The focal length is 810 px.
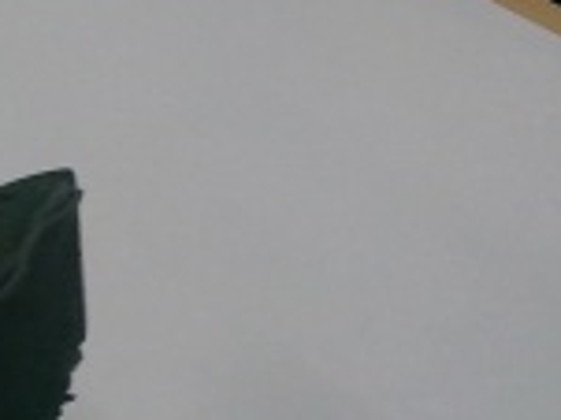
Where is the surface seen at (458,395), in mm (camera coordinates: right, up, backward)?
(48, -49, -218)

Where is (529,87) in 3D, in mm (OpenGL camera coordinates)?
(114, 57, -367)

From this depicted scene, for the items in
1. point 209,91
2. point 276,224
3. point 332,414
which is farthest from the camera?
point 209,91

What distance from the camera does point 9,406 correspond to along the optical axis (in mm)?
76

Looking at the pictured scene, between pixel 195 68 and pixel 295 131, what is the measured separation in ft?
0.159

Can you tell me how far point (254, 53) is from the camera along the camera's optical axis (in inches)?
12.87

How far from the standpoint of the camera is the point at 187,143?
0.272 meters

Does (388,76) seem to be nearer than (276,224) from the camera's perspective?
No

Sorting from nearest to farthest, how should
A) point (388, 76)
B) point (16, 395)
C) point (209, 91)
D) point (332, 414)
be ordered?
1. point (16, 395)
2. point (332, 414)
3. point (209, 91)
4. point (388, 76)

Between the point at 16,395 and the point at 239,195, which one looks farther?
the point at 239,195

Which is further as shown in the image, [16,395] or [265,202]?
[265,202]

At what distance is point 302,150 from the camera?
284 millimetres

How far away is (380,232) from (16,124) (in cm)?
12.1

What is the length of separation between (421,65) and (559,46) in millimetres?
100

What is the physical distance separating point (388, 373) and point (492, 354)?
0.035 m

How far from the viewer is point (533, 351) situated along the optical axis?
0.780ft

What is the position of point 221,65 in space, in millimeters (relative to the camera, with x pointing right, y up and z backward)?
(-23, 57, -314)

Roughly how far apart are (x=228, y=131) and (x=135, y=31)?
0.068m

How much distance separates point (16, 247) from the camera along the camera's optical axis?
0.259 ft

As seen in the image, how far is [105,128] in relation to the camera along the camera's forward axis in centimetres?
26.6

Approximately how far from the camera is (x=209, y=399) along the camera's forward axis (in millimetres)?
197

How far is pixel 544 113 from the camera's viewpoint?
13.77 inches

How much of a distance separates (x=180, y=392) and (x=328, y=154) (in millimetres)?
118
